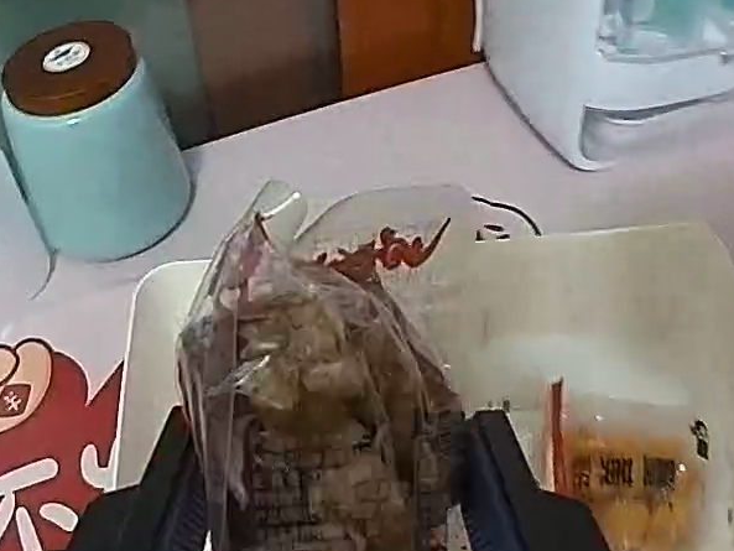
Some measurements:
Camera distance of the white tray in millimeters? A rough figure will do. Roughly 429 mm
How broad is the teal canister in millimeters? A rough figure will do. Roughly 101 mm
